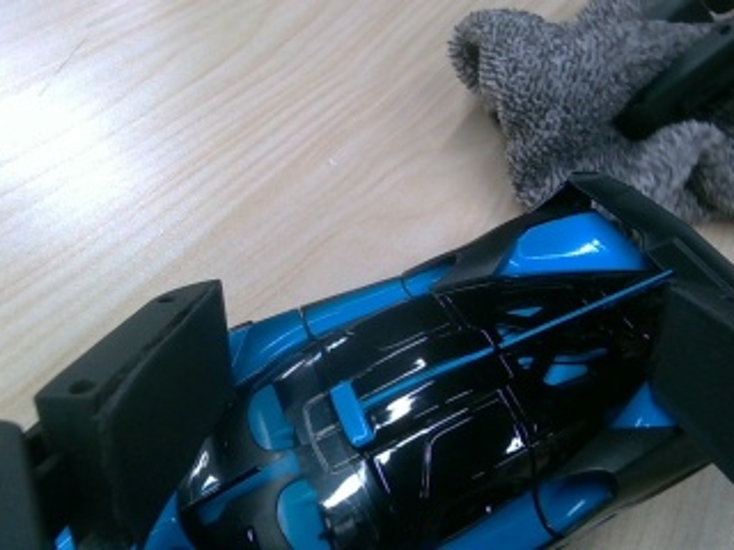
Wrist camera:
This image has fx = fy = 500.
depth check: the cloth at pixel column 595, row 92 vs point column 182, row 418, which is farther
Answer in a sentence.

The cloth at pixel column 595, row 92 is farther.

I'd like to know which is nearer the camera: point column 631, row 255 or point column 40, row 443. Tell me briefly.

Point column 40, row 443, I think.

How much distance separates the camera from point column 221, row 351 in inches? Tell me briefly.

Around 3.4 in.

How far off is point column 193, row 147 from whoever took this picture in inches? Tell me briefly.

Close to 7.1 in.

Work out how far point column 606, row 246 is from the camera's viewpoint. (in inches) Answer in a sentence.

It's roughly 4.5 in from the lens.

